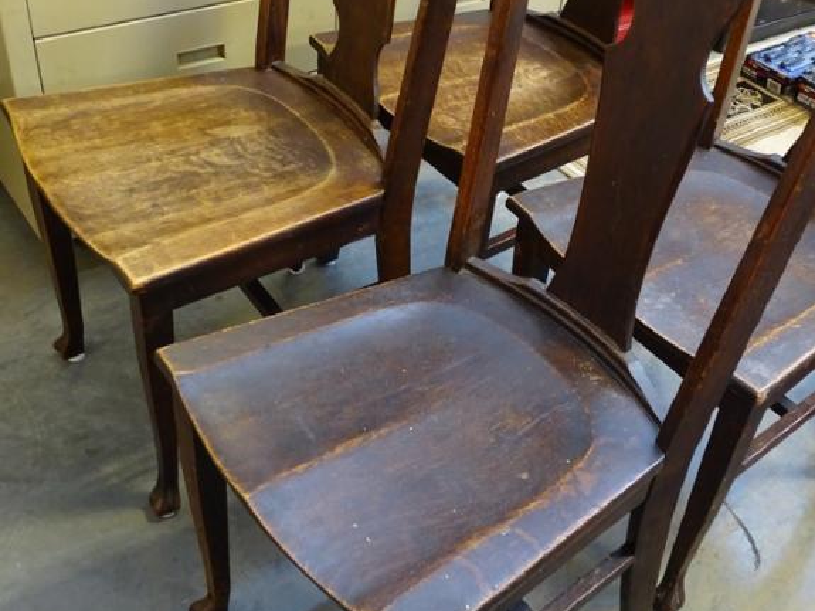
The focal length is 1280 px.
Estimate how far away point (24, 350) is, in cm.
170.9
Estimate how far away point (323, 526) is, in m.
1.079
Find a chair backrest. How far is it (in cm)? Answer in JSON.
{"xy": [671, 60], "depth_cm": 112.4}
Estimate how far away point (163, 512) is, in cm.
152.0
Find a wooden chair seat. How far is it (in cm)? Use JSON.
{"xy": [417, 444], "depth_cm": 116.4}
